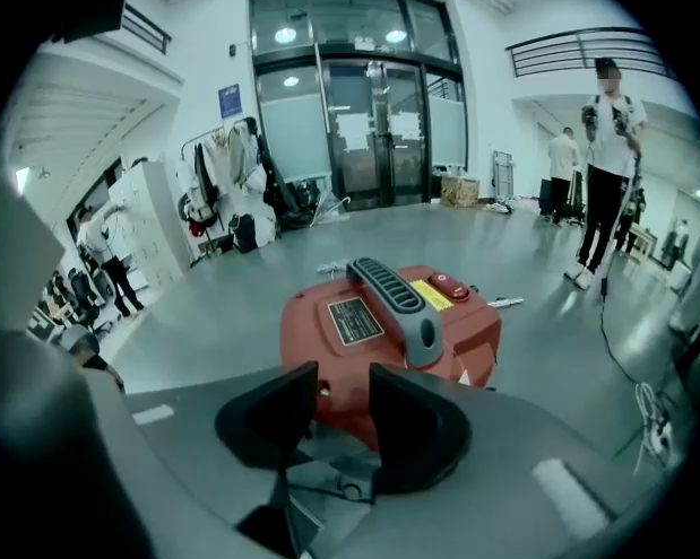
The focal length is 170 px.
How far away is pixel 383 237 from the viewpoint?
1.630 m

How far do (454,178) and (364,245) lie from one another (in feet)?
7.585

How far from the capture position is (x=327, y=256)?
4.649ft

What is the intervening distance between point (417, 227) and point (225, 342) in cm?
196.8

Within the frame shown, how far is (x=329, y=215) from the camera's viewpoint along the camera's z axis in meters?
2.371

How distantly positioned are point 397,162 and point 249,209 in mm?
2411

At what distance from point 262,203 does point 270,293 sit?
152.0cm

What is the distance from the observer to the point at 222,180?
5.516 feet

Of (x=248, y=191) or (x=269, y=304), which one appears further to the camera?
(x=248, y=191)

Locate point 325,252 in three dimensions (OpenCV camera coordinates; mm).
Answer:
(-223, -244, 1513)

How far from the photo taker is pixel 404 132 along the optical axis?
222.7 cm

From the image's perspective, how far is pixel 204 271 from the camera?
63.55 inches

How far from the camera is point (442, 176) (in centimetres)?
261.7

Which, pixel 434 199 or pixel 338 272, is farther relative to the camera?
pixel 434 199

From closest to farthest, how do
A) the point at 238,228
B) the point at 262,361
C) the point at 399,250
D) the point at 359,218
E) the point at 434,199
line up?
the point at 262,361, the point at 399,250, the point at 238,228, the point at 359,218, the point at 434,199

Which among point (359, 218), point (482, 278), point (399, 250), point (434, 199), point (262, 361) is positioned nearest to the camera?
point (262, 361)

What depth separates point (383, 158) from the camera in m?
2.427

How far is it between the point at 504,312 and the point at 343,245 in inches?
51.92

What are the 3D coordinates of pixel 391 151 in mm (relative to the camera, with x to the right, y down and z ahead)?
(691, -2091, 2382)

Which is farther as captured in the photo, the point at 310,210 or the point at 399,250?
the point at 310,210

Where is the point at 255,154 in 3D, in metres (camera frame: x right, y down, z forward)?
(-1.153, -1.537, 1.647)

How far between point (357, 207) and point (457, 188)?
173.0cm

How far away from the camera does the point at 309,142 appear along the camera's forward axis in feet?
7.044
